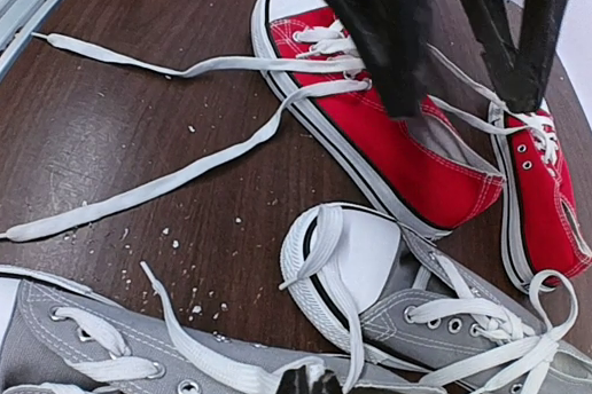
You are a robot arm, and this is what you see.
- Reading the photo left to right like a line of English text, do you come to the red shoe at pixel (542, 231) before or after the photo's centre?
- after
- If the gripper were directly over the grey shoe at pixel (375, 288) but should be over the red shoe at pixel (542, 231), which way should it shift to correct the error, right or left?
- right
